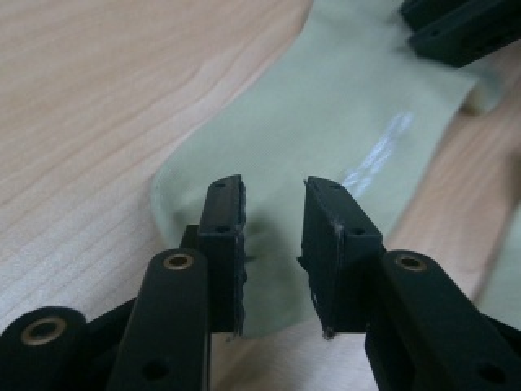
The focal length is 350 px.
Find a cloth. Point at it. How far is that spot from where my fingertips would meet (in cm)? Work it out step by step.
Where the fingertips would meet: pixel (271, 219), depth ≈ 11.4 cm
Cloth: pixel (341, 118), depth ≈ 14.2 cm
Forward = object depth − fingertip depth = 14.2 − 11.4 = 2.8 cm
Right of the fingertips ≈ 3.1 cm
Down from the fingertips ≈ -3.9 cm
Straight-line distance = √(forward² + right² + down²) = √(2.8² + 3.1² + (-3.9)²) = 5.7 cm
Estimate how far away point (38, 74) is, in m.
0.142
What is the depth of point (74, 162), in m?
0.127
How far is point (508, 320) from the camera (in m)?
0.102
